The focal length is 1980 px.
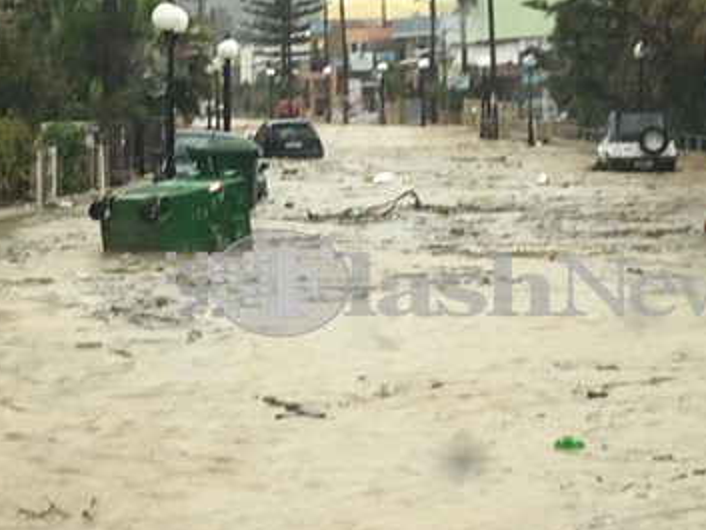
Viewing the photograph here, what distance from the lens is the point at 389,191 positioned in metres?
39.6

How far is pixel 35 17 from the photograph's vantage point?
46776mm

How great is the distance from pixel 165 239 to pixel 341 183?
22.4m

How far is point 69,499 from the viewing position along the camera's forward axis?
8.88 metres

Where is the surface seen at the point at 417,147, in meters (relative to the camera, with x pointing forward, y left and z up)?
(69.92, -2.26, 4.18)

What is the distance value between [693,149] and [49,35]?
67.0ft

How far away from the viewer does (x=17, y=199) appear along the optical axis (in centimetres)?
3207

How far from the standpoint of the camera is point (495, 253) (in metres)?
22.8

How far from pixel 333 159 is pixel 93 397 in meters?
47.8

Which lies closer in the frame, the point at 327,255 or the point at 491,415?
the point at 491,415

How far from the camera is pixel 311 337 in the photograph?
14.6 metres

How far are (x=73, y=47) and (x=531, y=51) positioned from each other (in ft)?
111

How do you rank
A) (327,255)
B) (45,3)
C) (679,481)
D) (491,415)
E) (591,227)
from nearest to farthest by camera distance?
(679,481) → (491,415) → (327,255) → (591,227) → (45,3)

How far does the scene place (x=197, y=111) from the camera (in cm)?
5639

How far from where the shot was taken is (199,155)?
29497mm

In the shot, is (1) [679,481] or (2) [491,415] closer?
(1) [679,481]

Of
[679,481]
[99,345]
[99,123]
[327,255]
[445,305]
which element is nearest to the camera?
[679,481]

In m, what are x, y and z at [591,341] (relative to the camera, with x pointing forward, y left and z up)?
(14.04, -1.70, -0.54)

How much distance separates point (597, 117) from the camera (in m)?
70.2

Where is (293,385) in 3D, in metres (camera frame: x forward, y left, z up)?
(12.21, 0.37, -0.74)

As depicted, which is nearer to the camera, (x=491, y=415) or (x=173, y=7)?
(x=491, y=415)

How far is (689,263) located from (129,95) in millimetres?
22692

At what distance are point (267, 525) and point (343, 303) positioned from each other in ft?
29.4
